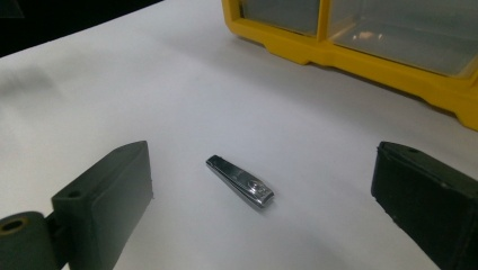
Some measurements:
Teleop here, how wide is the clipper so I can set the jaws? approximately 1.2 centimetres
Need depth of the clipper from the camera. approximately 15.8 centimetres
